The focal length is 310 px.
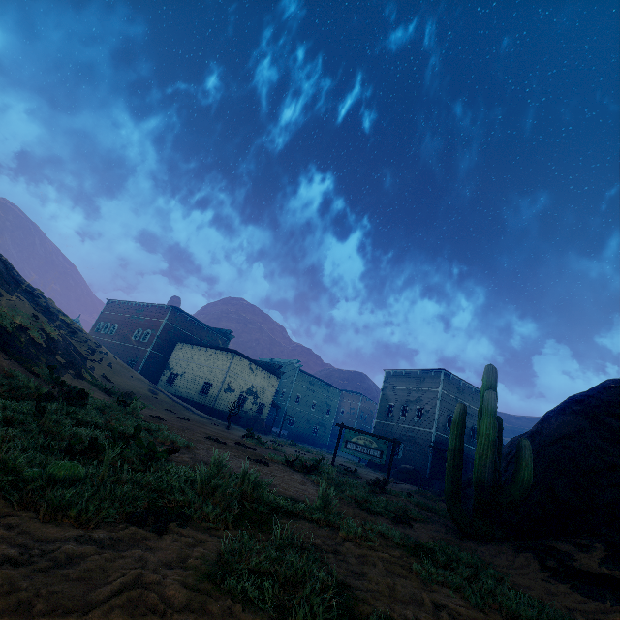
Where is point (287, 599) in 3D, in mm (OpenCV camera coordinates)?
(-164, 2086, 2236)

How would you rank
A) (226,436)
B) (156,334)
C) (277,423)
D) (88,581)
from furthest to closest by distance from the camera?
(277,423), (156,334), (226,436), (88,581)

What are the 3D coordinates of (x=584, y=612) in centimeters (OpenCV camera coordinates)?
(368, 405, 415)

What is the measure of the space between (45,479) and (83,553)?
1.05 metres

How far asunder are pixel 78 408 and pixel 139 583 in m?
6.54

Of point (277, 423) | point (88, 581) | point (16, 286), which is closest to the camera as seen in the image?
point (88, 581)

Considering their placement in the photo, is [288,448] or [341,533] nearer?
[341,533]

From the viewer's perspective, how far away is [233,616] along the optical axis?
6.14ft

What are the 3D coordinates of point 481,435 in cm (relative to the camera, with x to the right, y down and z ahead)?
(393, 287, 709)

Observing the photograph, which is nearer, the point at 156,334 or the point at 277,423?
the point at 156,334

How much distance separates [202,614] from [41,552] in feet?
3.41

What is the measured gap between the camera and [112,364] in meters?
21.8

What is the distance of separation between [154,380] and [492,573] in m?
41.4

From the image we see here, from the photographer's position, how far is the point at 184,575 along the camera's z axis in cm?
210

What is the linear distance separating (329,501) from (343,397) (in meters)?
72.3

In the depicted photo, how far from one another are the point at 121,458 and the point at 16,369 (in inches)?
257

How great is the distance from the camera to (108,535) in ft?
7.49

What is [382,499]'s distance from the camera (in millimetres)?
8406

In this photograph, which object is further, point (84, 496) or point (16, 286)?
point (16, 286)

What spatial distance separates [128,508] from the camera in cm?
272

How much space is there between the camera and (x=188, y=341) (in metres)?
43.1

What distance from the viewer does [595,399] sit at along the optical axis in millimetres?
9320

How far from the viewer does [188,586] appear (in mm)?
2000
